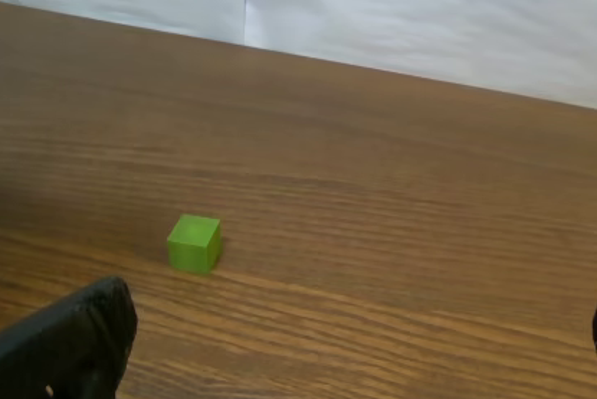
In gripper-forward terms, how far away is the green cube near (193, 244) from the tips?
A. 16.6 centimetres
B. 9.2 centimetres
A. 16.6 centimetres
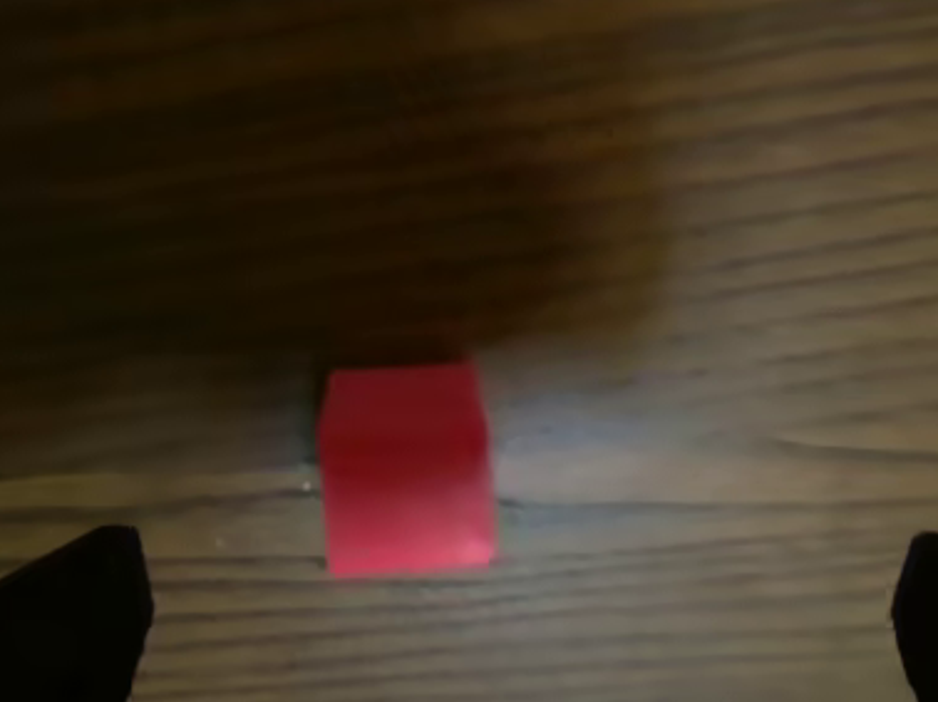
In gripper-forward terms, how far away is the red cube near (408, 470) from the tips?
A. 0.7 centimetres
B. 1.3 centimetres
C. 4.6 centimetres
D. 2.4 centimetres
D. 2.4 centimetres
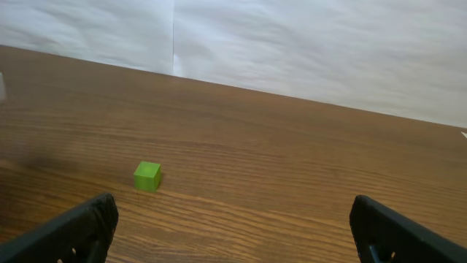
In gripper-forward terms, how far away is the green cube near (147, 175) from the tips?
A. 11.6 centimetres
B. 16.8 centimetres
B. 16.8 centimetres
